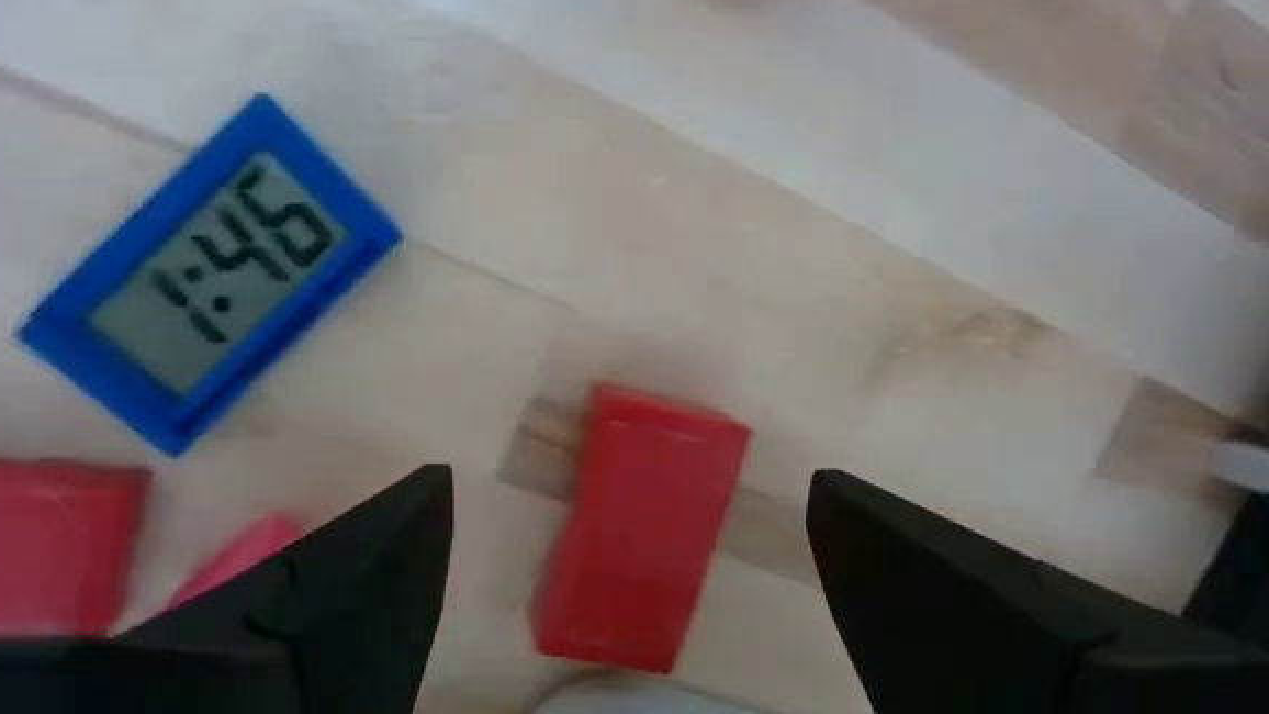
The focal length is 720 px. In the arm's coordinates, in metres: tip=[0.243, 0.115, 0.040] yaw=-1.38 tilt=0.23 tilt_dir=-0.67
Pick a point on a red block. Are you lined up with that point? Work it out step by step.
Red block: pixel (639, 521)
Where the gripper would land: (581, 420)
Error right in the image ≈ 0.011 m
Error up in the image ≈ -0.021 m
Image right, in the arm's axes = (cos(yaw), sin(yaw)) = (cos(-1.38), sin(-1.38)) = (0.190, -0.982)
Image up, in the arm's axes = (-sin(yaw), cos(yaw)) = (0.982, 0.190)
Move = error right * image right + error up * image up = 0.011 * (0.190, -0.982) + (-0.021) * (0.982, 0.190) = (-0.019, -0.015) m
New position = tip + move = (0.243, 0.115) + (-0.019, -0.015) = (0.224, 0.100) m
Length of the move = sqrt((-0.019)^2 + (-0.015)^2) = 0.024 m
Lined up (within 0.02 m)? 0.024 >= 0.02, so no
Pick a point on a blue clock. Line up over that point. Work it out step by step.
Blue clock: pixel (209, 271)
Where the gripper would land: (581, 420)
Error right in the image ≈ -0.069 m
Error up in the image ≈ 0.032 m
Image right, in the arm's axes = (cos(yaw), sin(yaw)) = (cos(-1.38), sin(-1.38)) = (0.190, -0.982)
Image up, in the arm's axes = (-sin(yaw), cos(yaw)) = (0.982, 0.190)
Move = error right * image right + error up * image up = -0.069 * (0.190, -0.982) + 0.032 * (0.982, 0.190) = (0.018, 0.074) m
New position = tip + move = (0.243, 0.115) + (0.018, 0.074) = (0.261, 0.189) m
Length of the move = sqrt(0.018^2 + 0.074^2) = 0.076 m
Lined up already (within 0.02 m)? 0.076 >= 0.02, so no
